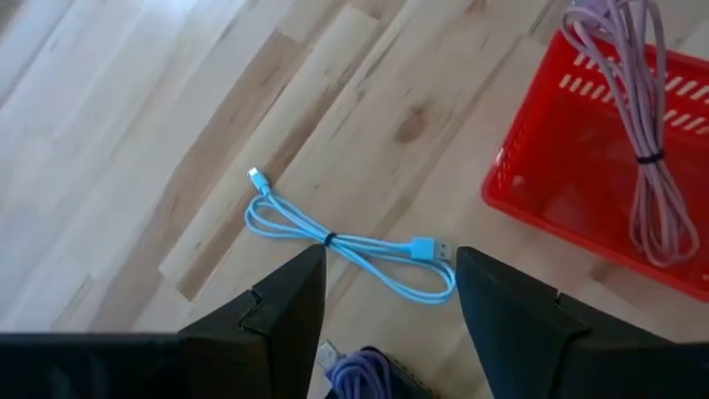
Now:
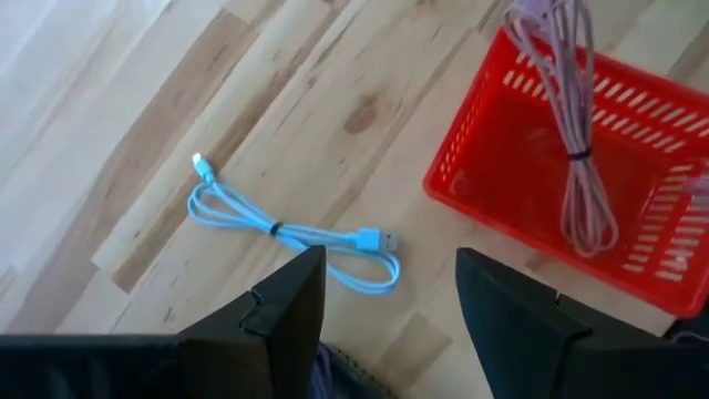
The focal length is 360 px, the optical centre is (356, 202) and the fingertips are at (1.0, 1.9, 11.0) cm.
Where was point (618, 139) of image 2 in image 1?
[693, 139]
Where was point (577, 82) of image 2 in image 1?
[646, 82]
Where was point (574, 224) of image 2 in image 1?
[645, 231]
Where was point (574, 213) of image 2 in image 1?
[645, 219]
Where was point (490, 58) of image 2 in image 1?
[546, 62]
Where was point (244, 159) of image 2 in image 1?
[297, 171]
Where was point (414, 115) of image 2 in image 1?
[466, 124]
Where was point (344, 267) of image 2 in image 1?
[398, 277]
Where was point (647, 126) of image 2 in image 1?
out of view
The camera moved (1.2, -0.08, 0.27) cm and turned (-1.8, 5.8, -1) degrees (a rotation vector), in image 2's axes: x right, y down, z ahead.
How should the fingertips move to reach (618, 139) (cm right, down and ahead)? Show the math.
Match in image 1: (693, 139)
Lens distortion: small
Without the rotation = (693, 139) rotated by (1.8, -5.8, 1) degrees = (633, 138)
Disparity in x = 633 - 618 = 15 px
Pixels from centre = 633 - 356 = 277 px
Depth = (focal length * move right - pixels from centre * move ahead) / disparity = (360 * 1.2 - 277 * 0.27) / 15 = (432 - 74.79) / 15 = 357.21 / 15 = 23.8 cm
Right of the camera: about 17.6 cm
Down from the camera: about -4.3 cm
From the fingertips = (right, down, depth) - fingertips = (17.6, -4.3, 23.8) - (1.0, 1.9, 11.0) = (16.6, -6.2, 12.8) cm
Would the fingertips close on that exact spot? no
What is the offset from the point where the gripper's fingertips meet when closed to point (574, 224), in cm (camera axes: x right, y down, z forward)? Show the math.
Match in image 1: (645, 231)
Lens distortion: small, but the shift is too small to rely on once the turn is undone
Estimated depth: about 22.5 cm
Right of the camera: about 13.8 cm
Down from the camera: about 1.4 cm
From the fingertips = (right, down, depth) - fingertips = (13.8, 1.4, 22.5) - (1.0, 1.9, 11.0) = (12.8, -0.5, 11.5) cm
Would the fingertips close on that exact spot? no
